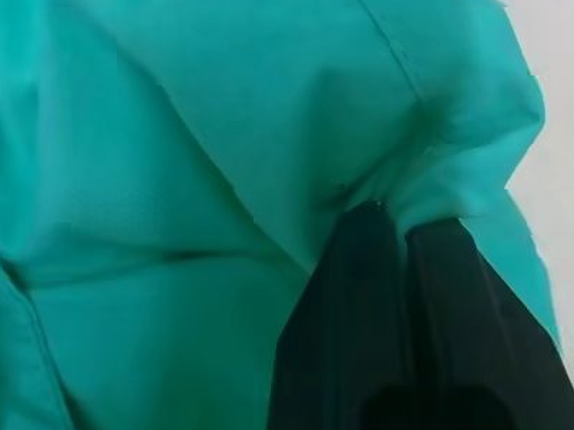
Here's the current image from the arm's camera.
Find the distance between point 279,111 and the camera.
8.4cm.
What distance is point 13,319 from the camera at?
10.1cm.
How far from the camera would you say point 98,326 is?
10.1cm.
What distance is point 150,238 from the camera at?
9.6cm.
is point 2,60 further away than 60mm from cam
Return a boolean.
True
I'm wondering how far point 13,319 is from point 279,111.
5.8cm.
